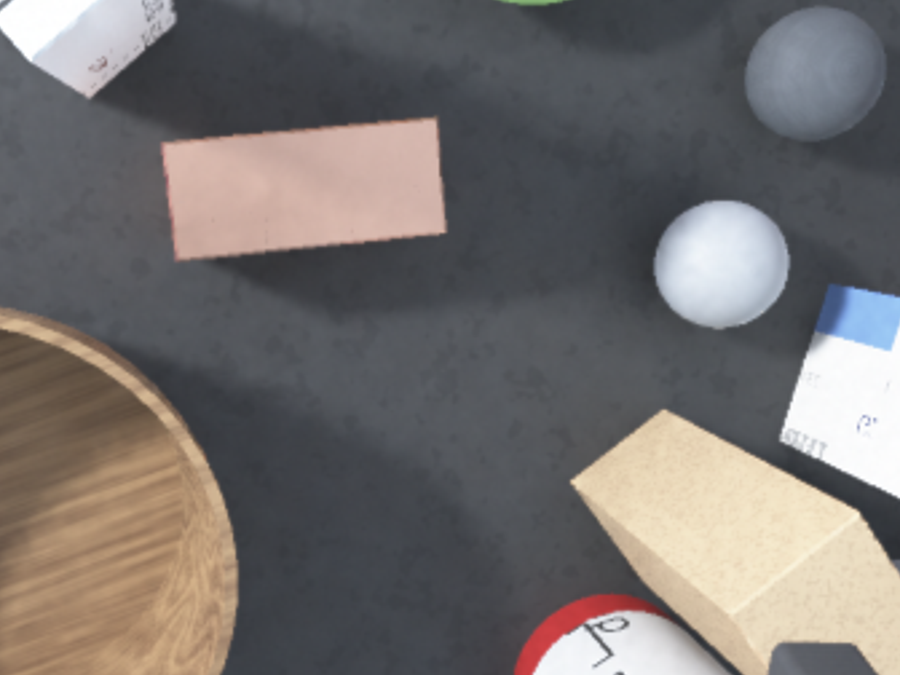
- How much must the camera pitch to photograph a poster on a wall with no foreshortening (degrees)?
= 73
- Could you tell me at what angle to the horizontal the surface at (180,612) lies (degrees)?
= 79
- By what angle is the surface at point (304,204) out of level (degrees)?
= 0
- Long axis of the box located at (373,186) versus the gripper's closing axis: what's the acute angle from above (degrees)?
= 7
